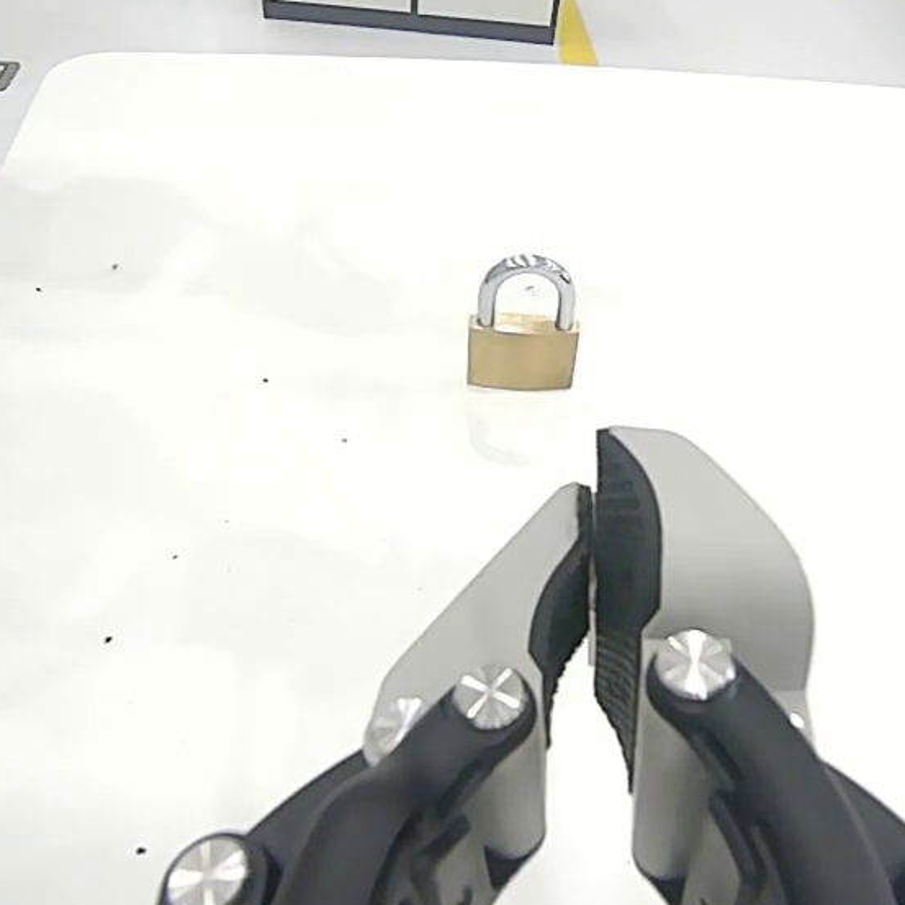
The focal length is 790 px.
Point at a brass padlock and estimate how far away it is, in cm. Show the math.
Position in the image: (517, 349)
Edges: (472, 323), (576, 323)
Size in pixels = 576 − 472 = 104 px
Physical size ≈ 4.2 cm
Distance = focal length × physical size / size in pixels = 790 × 4.2 / 104 = 31.9 cm
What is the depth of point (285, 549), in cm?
27.7
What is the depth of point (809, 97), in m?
0.541
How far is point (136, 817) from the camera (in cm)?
21.7
